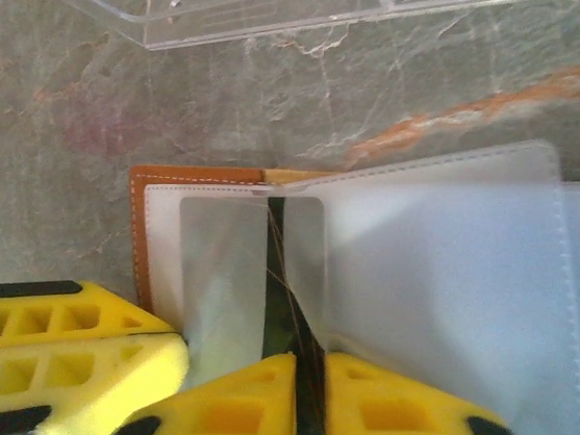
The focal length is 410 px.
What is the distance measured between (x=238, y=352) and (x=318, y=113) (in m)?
0.067

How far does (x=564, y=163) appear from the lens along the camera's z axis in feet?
0.228

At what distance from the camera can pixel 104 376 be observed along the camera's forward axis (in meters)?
0.105

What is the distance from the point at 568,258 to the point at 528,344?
0.016 metres

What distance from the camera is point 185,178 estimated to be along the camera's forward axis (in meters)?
0.126

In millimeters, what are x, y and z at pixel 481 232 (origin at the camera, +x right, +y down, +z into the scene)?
(35, 3, 72)

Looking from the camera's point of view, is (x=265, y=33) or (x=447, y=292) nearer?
(x=447, y=292)

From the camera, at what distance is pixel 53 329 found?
0.117 meters

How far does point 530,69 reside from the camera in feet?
0.239

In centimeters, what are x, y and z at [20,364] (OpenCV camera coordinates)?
(-6.9, 3.8, 10.7)

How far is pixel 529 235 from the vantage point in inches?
2.67

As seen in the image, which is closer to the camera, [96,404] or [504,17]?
[504,17]

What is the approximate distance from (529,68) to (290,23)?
6.2 centimetres

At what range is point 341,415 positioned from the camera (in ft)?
0.210

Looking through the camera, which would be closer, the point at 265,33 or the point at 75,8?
the point at 265,33

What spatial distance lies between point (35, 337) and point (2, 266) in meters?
0.166

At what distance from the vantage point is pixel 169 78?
0.143 metres
